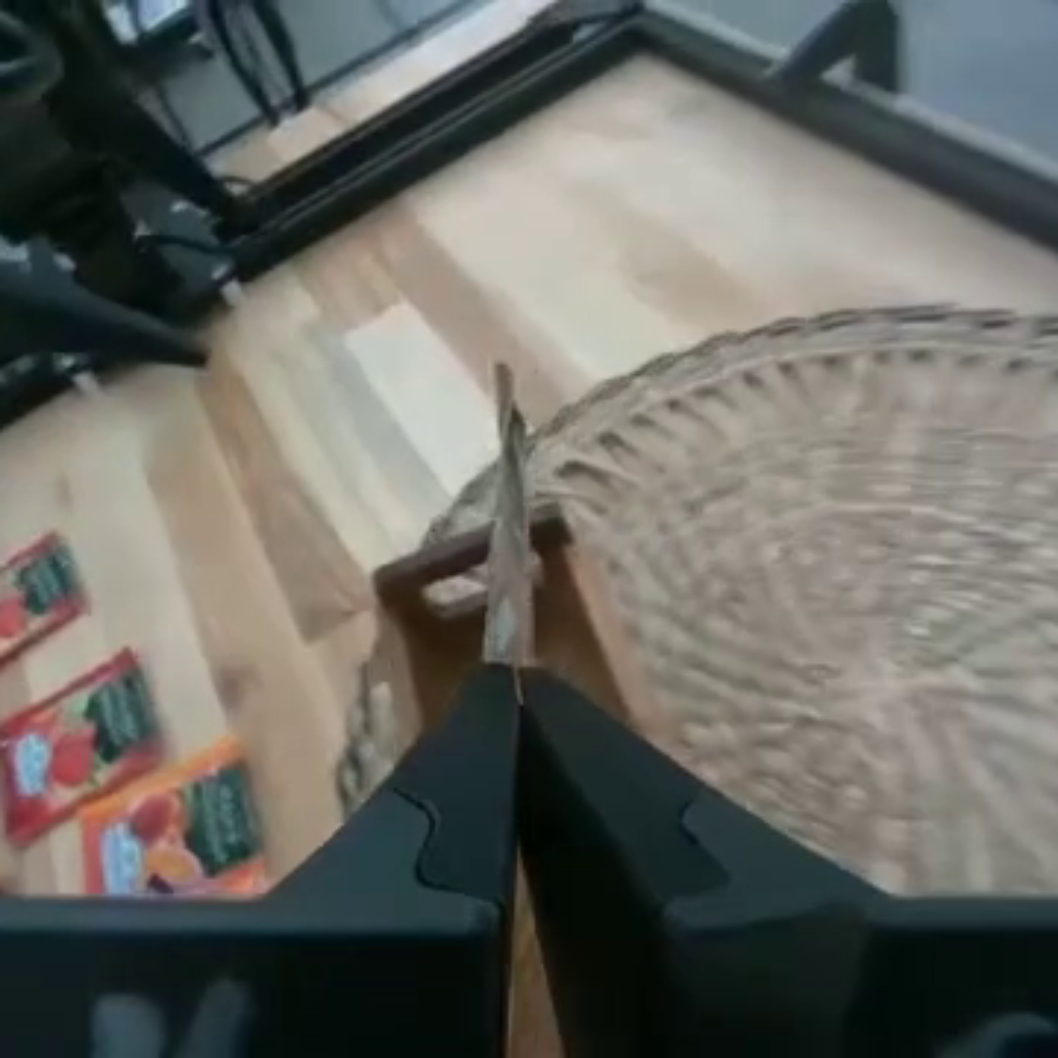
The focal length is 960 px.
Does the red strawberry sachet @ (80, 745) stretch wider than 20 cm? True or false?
false

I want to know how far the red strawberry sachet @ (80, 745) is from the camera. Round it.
roughly 0.41 m

